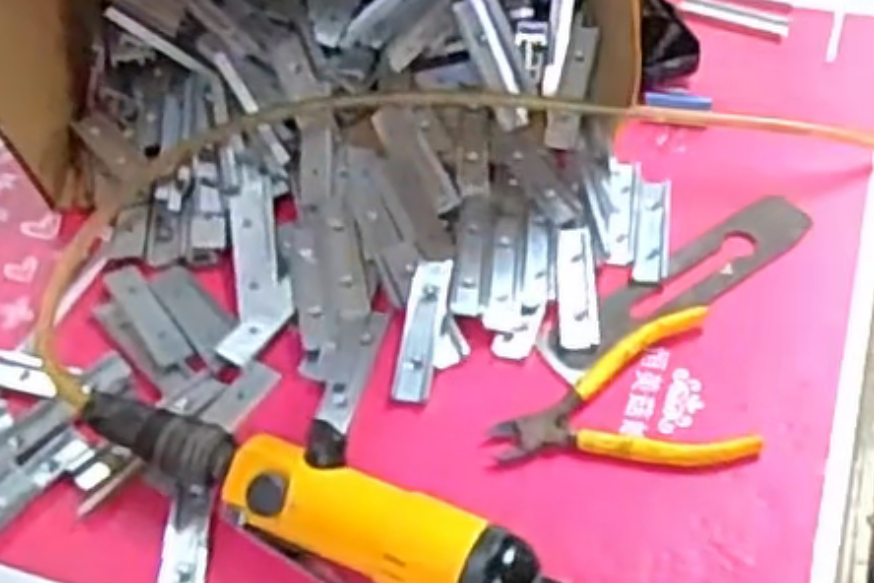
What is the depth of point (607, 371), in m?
0.562
